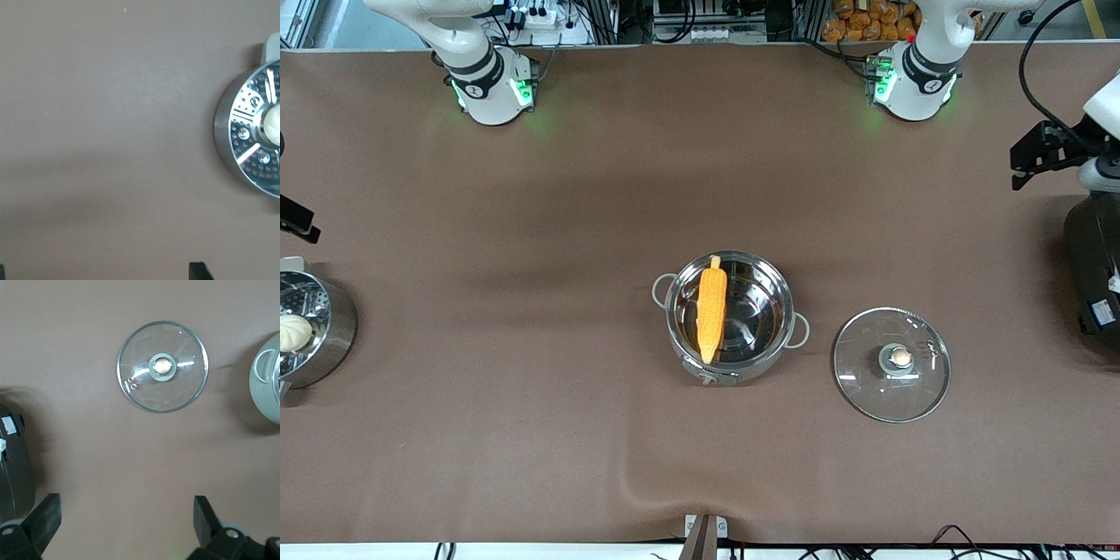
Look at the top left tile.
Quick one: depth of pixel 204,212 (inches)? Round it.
23 in

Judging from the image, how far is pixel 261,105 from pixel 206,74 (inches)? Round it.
5 in

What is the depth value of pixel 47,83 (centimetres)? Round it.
55 cm

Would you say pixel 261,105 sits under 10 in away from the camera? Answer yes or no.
no

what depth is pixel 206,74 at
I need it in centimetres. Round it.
57 cm

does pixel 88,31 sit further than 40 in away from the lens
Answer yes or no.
no

